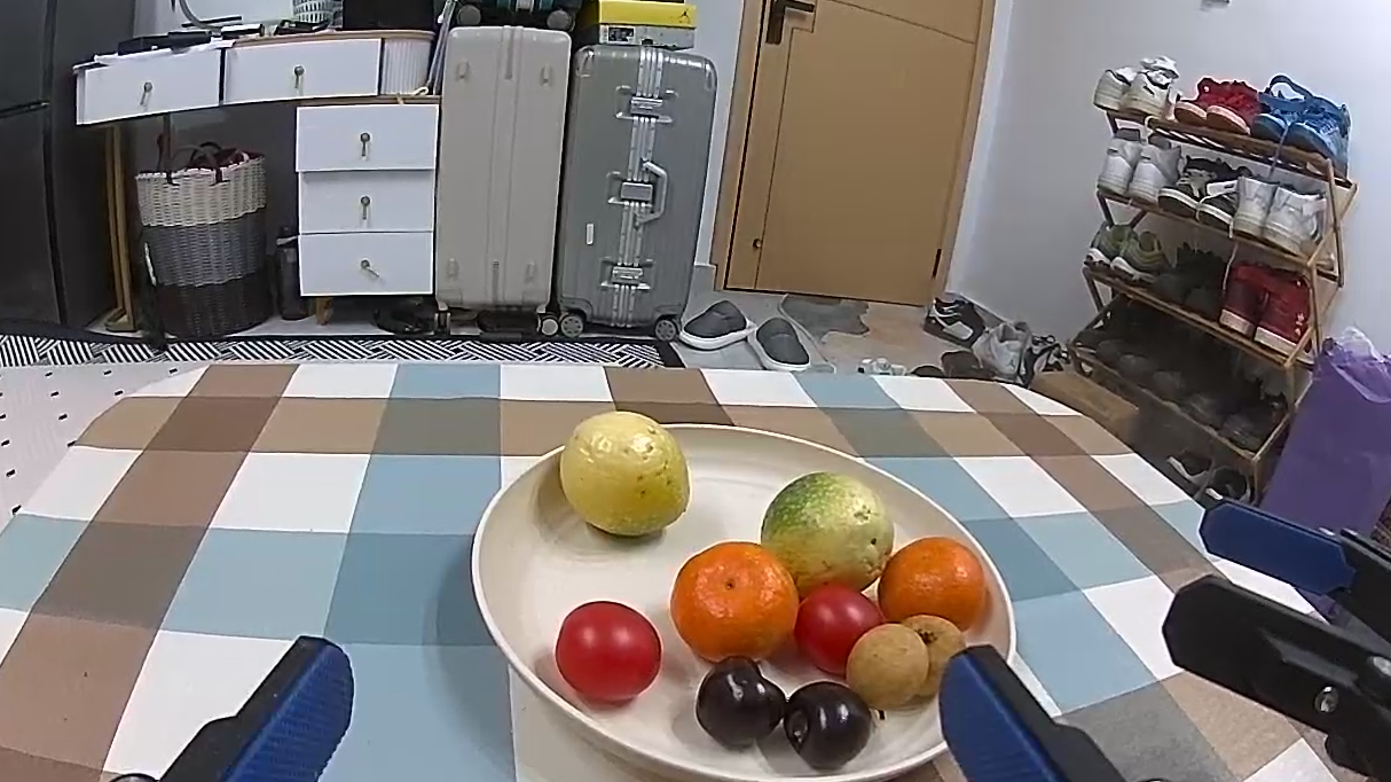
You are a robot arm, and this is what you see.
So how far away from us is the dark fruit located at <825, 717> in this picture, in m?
Approximately 0.186 m.
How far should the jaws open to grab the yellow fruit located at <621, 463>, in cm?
That'd be about 4.9 cm.
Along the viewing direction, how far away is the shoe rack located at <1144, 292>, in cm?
The camera is 131.4 cm from the shoe rack located at <1144, 292>.
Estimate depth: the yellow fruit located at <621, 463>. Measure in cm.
About 26.4 cm.
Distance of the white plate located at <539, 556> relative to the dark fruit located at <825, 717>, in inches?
5.1 in or so.
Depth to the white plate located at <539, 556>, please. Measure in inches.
10.6 in or so.
